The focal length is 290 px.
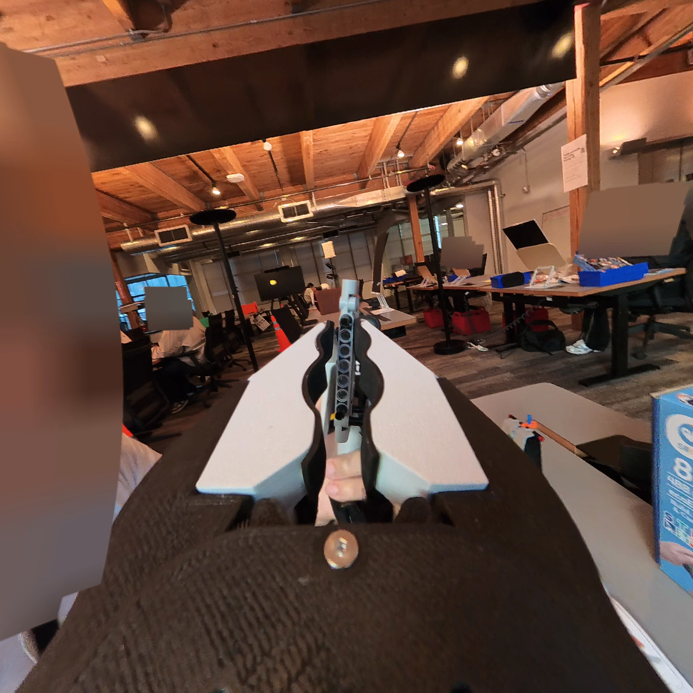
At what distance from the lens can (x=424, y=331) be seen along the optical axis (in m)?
4.771

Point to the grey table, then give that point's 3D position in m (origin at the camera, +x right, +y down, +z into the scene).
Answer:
(584, 488), at (0.385, 0.229, 0.469)

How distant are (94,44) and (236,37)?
1.066 m

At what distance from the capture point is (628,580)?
338 millimetres

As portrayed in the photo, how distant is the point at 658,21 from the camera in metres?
3.488

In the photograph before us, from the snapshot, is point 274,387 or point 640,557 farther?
point 640,557

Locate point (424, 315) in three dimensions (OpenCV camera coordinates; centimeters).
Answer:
(134.1, -53.0, 498.9)

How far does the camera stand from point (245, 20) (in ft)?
7.457

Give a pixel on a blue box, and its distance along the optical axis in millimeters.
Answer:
(672, 488), 302 millimeters

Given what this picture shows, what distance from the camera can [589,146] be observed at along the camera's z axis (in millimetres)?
2711

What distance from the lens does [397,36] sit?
2.372 m

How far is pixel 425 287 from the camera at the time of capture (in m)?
4.519

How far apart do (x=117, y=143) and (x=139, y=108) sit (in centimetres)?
33.2

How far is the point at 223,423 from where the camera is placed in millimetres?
79

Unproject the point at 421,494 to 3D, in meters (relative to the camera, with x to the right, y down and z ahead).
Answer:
(0.017, 0.032, 0.064)

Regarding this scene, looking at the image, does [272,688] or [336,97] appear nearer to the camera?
[272,688]

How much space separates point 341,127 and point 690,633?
19.319 feet

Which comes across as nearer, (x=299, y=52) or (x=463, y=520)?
(x=463, y=520)

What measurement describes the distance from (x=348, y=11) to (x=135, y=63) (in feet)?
5.686
